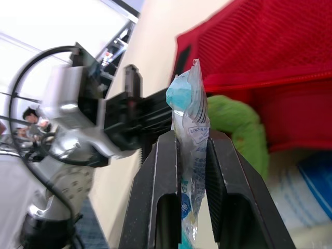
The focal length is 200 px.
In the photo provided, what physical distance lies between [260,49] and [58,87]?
6.42 inches

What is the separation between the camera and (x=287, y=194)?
0.420 feet

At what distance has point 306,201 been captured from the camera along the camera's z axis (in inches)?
4.67

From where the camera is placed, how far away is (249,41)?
6.78 inches

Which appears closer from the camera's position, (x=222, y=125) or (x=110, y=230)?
(x=222, y=125)

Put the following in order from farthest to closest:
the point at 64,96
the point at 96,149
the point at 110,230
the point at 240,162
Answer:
the point at 110,230
the point at 96,149
the point at 64,96
the point at 240,162

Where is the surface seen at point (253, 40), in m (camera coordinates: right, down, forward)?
(0.072, -0.071, 0.169)

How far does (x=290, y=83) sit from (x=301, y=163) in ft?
0.170

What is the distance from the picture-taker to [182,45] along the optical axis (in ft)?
0.880

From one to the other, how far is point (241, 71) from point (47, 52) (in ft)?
0.644

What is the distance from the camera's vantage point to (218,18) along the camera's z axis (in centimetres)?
21.5

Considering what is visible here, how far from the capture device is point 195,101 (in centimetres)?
7.6

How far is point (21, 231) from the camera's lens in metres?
0.239

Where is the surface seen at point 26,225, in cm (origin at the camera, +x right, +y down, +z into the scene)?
(-16.8, 12.1, 23.5)

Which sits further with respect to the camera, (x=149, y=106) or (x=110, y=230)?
(x=110, y=230)

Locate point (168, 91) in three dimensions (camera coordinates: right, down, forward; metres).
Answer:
(0.000, -0.014, 0.084)

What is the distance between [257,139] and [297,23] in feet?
0.298

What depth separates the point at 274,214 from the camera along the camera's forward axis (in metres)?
0.057

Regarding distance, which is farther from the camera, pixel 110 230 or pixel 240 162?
pixel 110 230

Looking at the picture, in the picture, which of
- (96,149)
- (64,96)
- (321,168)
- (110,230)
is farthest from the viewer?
(110,230)

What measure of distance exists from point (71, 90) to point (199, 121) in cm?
12.0

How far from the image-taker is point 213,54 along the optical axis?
20.5cm

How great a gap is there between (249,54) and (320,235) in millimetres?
135
